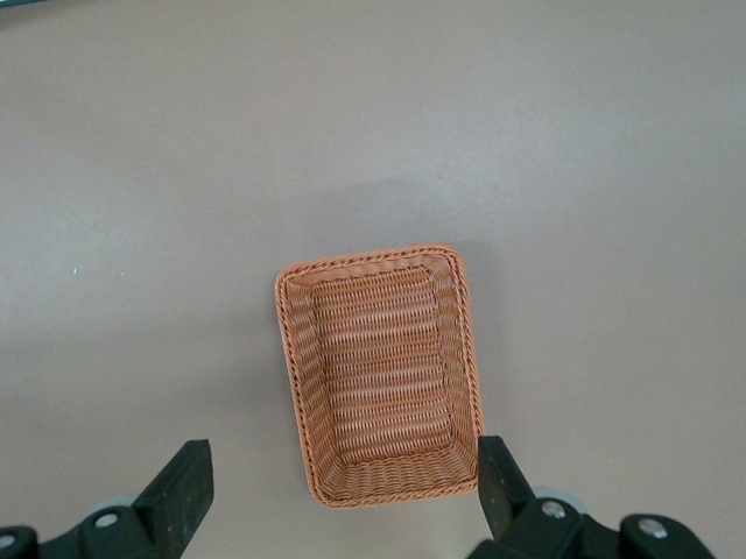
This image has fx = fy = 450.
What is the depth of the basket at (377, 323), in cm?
60.5
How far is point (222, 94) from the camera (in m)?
0.607
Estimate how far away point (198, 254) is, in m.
0.635
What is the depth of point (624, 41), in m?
0.577
